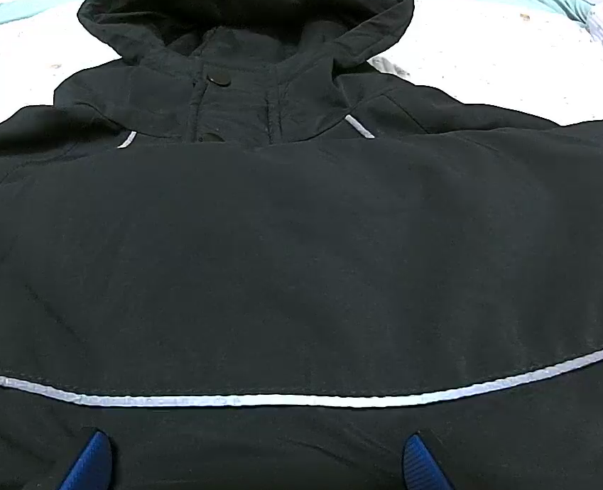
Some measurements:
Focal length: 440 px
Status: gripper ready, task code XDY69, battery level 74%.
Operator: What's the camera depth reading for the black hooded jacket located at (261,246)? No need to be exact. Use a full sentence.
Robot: The black hooded jacket located at (261,246) lies at roughly 14 cm from the camera.
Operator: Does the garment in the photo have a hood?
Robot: Yes, it does.
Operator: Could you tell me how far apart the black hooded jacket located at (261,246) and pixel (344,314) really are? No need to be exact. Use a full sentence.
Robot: The Euclidean distance from the black hooded jacket located at (261,246) to pixel (344,314) measures 3 cm.
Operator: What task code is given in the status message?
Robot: The task code given in the status message is XDY69.
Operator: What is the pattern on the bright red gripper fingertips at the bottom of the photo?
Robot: The gripper fingertips are blue rather than red, and they have a ridged texture.
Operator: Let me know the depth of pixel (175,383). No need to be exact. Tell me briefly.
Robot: Along the camera's viewing axis, pixel (175,383) is 12 cm out.
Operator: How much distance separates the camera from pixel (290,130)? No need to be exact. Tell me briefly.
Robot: The depth at pixel (290,130) is 22 cm.
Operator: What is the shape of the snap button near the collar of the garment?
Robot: Round
